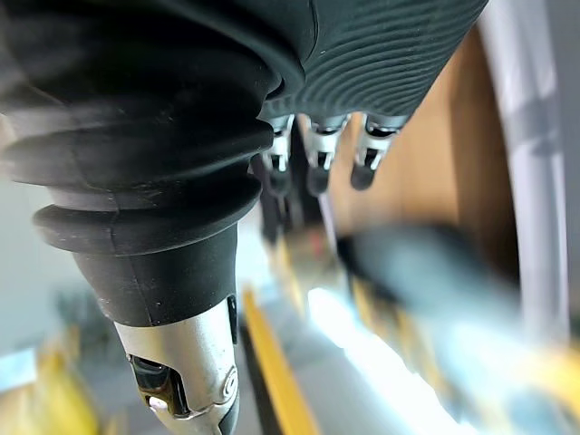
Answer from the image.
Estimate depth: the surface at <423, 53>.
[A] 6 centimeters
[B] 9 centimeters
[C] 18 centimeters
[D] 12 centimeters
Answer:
B
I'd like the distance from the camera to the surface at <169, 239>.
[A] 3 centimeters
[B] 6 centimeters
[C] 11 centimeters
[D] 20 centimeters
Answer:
B
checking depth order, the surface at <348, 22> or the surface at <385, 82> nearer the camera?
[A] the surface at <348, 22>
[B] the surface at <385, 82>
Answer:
A
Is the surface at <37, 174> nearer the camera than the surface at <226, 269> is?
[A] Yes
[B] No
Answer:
A
